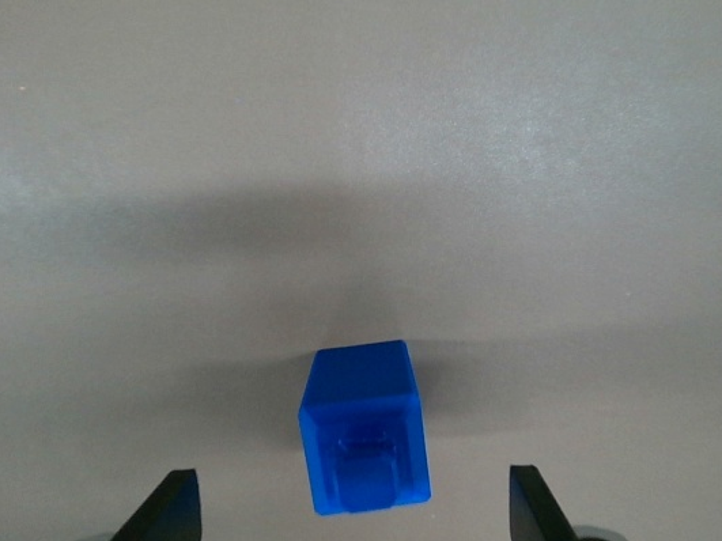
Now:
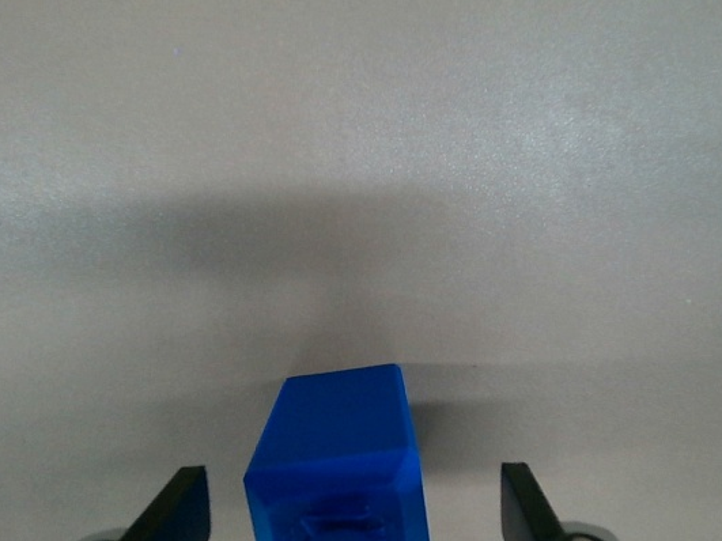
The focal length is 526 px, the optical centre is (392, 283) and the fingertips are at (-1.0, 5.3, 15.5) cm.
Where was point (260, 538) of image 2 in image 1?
[309, 453]
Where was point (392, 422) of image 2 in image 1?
[400, 379]
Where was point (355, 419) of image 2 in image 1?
[373, 376]
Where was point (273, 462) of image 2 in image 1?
[319, 402]
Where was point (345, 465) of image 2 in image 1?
[368, 404]
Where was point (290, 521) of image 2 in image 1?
[331, 441]
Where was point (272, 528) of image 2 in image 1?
[318, 445]
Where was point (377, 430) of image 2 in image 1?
[389, 384]
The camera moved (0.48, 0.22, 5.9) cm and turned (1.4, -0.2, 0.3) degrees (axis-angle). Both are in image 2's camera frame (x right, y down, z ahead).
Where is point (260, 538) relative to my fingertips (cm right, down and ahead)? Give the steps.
In image 1: (309, 453)
Lens distortion: small
Without the rotation = (309, 453) rotated by (-1.4, 0.2, -0.3) degrees = (311, 468)
Disparity in y = 468 - 538 = -70 px
Pixels from centre = 468 - 283 = 185 px
Depth = (focal length × move down - pixels from centre × move ahead) / disparity = (526 × 0.22 - 185 × 5.9) / (-70) = (115.72 - 1091.5) / (-70) = -975.78 / (-70) = 13.9 cm
Right of the camera = (x - centre x) × depth / focal length = (260 - 392) × 13.9 / 526 = -3.5 cm
Down from the camera = (y - centre y) × depth / focal length = (538 - 283) × 13.9 / 526 = 6.7 cm
From the fingertips = (right, down, depth) - fingertips = (-3.5, 6.7, 13.9) - (-1.0, 5.3, 15.5) = (-2.5, 1.4, -1.6) cm
Would the fingertips close on that exact spot? maybe
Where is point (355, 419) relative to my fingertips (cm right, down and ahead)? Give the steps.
In image 1: (373, 376)
Lens distortion: small
Without the rotation = (373, 376) rotated by (-1.4, 0.2, -0.3) degrees = (375, 389)
Disparity in y = 389 - 419 = -30 px
Pixels from centre = 389 - 283 = 106 px
Depth = (focal length × move down - pixels from centre × move ahead) / disparity = (526 × 0.22 - 106 × 5.9) / (-30) = (115.72 - 625.4) / (-30) = -509.68 / (-30) = 17.0 cm
Right of the camera = (x - centre x) × depth / focal length = (355 - 392) × 17.0 / 526 = -1.2 cm
Down from the camera = (y - centre y) × depth / focal length = (419 - 283) × 17.0 / 526 = 4.4 cm
From the fingertips = (right, down, depth) - fingertips = (-1.2, 4.4, 17.0) - (-1.0, 5.3, 15.5) = (-0.2, -0.9, 1.5) cm
Would the fingertips close on that exact spot? no
